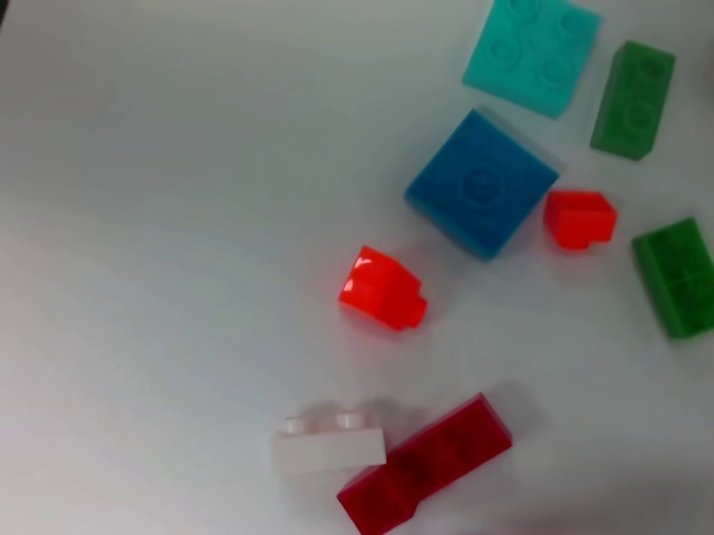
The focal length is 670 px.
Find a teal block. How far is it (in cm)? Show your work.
Location: (532, 54)
Endpoints: (484, 29), (583, 69)
Span in the image = √((583 − 484)² + (69 − 29)²) = 107 px
True span ≈ 3.2 cm
Depth = focal length × true span / span in the image = 670 × 3.2 / 107 = 20.0 cm
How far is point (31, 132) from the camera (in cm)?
20.2
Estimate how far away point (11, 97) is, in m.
0.203
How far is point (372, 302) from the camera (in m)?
0.171
